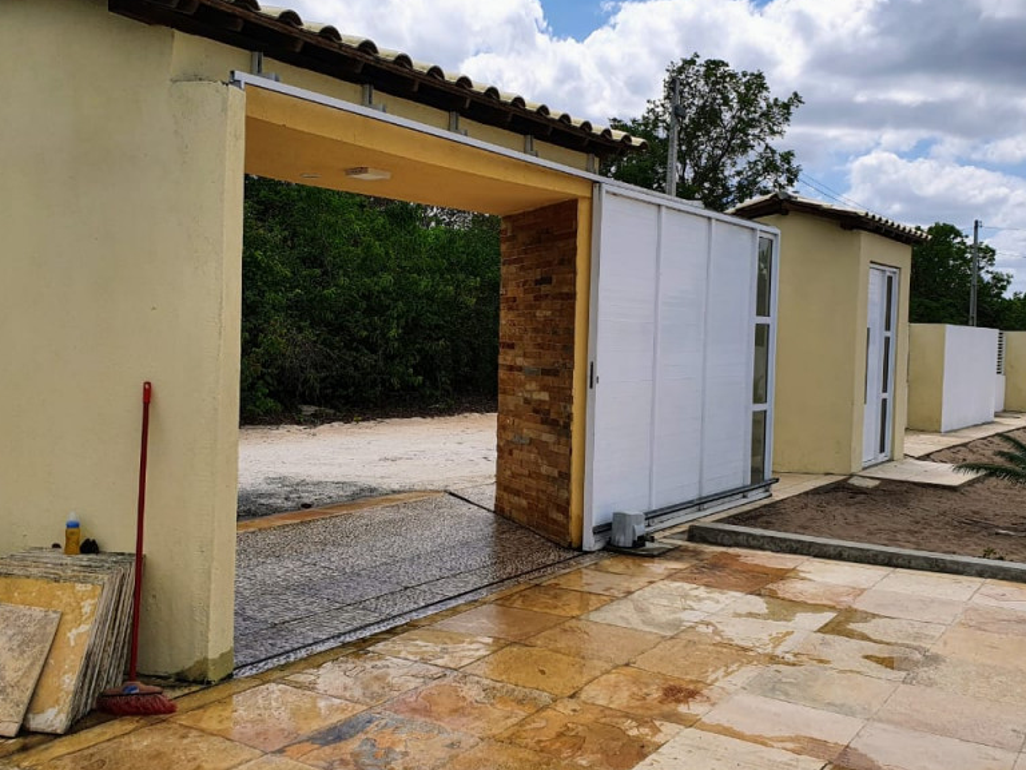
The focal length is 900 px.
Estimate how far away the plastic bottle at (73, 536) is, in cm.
430.1
